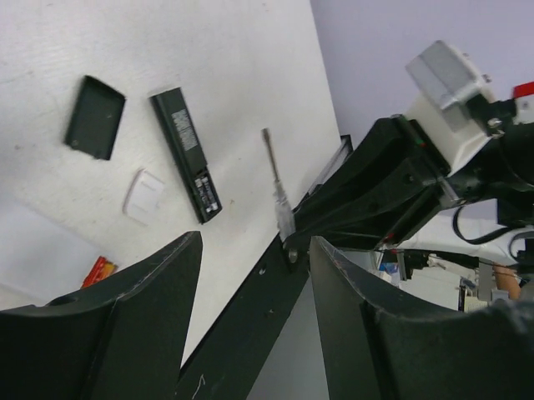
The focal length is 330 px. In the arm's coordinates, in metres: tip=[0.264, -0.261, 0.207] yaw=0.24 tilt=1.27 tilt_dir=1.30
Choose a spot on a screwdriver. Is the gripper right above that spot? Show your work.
Screwdriver: pixel (282, 207)
Going straight down, the gripper lands at: (56, 236)
Error right in the picture ≈ 0.103 m
Error up in the picture ≈ 0.024 m
Picture right, in the arm's axes = (cos(yaw), sin(yaw)) = (cos(0.24), sin(0.24)) = (0.971, 0.238)
Picture up, in the arm's axes = (-sin(yaw), cos(yaw)) = (-0.238, 0.971)
Move = error right × picture right + error up × picture up = 0.103 × (0.971, 0.238) + 0.024 × (-0.238, 0.971) = (0.094, 0.048) m
Goal = tip + move = (0.264, -0.261) + (0.094, 0.048) = (0.358, -0.213) m
Length of the move = √(0.094² + 0.048²) = 0.106 m
Lined up (within 0.02 m)? 0.106 ≥ 0.02, so no
